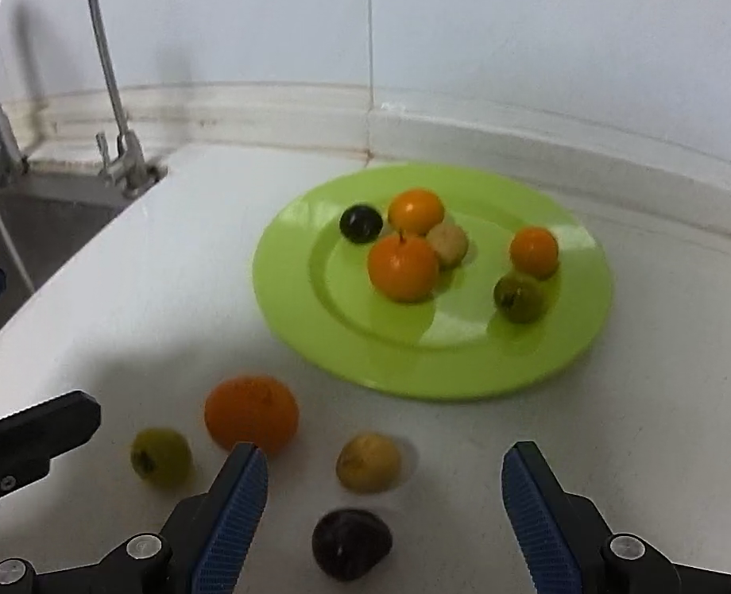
**From the camera, how far is the surface at 372,17? In meters, please.**
0.359m

**The surface at 432,402 to the surface at 261,47, how far? In meters, please.**
0.361m

**depth check: the surface at 432,402 beyond the surface at 261,47? Return a boolean.**
false

**Let me know the depth of the surface at 677,63. In meters, please.**
0.287m

**Is the surface at 497,198 in front of the surface at 276,587, as seen from the camera? Return a boolean.**
false

**what is distance of the surface at 655,509 to the camera
In meters, please.**
0.181m

**What is the direct line distance between the surface at 372,17 and the surface at 497,198? In meters, please.**
0.185m

